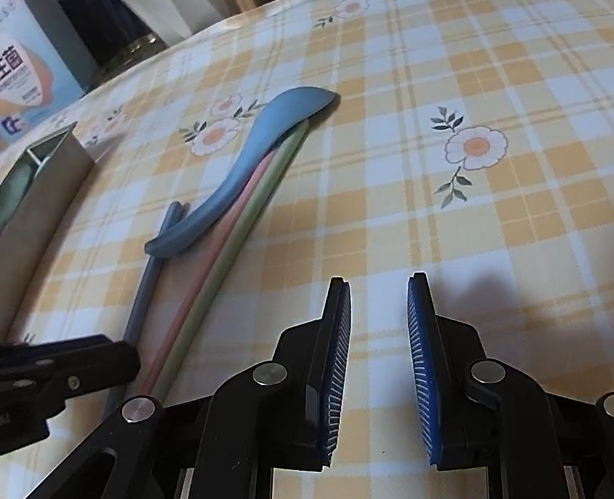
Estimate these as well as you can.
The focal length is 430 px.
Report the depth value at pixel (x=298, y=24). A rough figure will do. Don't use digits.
Fourteen inches.

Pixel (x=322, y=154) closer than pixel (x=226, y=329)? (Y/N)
N.

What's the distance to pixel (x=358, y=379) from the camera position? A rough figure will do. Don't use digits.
Six inches.

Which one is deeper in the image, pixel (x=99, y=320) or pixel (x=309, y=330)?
Pixel (x=99, y=320).

